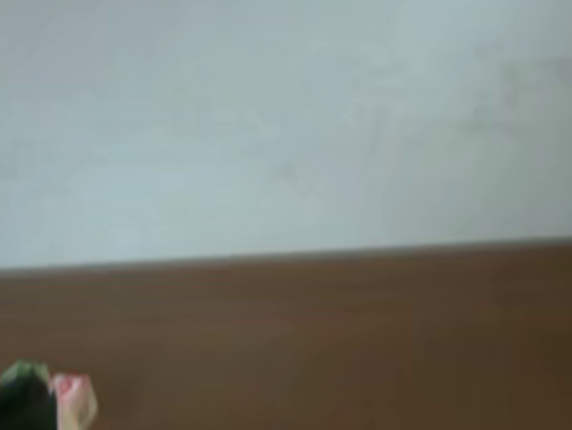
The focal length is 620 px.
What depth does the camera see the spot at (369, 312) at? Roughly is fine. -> 23 in
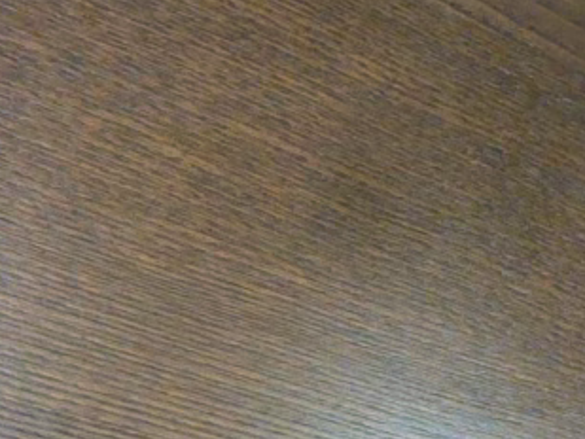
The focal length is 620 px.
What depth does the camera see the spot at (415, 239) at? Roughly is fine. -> 6 in
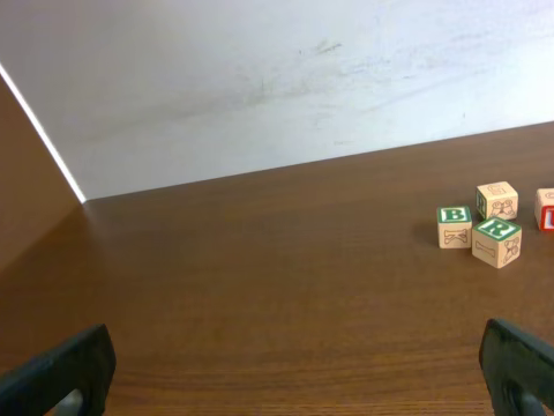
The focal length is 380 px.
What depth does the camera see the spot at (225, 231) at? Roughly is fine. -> 20 in
